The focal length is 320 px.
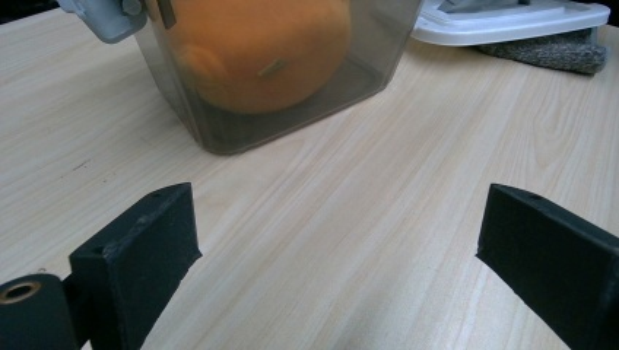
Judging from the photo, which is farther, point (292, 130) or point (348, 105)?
point (348, 105)

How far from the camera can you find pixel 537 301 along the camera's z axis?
7.7 cm

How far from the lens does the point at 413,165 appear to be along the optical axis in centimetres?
24.4

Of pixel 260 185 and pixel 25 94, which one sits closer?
pixel 260 185

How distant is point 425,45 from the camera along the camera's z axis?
367 mm

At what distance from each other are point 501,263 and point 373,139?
7.08 inches

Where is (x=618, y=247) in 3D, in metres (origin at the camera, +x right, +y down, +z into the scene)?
(0.061, 0.014, 0.062)

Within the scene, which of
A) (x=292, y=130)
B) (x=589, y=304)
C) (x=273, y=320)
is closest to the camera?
(x=589, y=304)

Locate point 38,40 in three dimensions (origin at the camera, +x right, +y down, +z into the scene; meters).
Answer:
(-0.285, -0.142, 0.332)

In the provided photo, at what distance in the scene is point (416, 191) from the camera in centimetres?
22.7

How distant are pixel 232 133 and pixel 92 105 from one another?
0.142 meters

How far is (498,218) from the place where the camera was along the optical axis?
0.291ft

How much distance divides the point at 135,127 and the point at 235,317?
0.576 feet

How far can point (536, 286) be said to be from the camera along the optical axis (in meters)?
0.077

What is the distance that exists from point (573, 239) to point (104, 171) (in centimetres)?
25.6

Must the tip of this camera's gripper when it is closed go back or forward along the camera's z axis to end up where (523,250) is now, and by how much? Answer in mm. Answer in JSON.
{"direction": "back", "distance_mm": 32}

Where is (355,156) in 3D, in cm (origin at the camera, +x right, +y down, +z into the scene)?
(3.7, -1.4, 24.6)

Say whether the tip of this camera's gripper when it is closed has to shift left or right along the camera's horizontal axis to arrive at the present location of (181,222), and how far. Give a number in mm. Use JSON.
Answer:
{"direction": "left", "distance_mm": 45}

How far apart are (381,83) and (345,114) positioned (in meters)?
0.049

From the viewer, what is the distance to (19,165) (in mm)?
223

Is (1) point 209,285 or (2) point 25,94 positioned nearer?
(1) point 209,285

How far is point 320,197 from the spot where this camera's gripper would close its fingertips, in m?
0.107

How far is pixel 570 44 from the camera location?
0.341 metres

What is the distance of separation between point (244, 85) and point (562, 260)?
17.8 cm

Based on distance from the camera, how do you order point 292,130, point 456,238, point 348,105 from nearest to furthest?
point 456,238 → point 292,130 → point 348,105

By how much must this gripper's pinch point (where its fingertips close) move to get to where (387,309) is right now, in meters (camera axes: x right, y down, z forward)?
(0.033, 0.068, 0.060)

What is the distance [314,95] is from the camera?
0.801ft
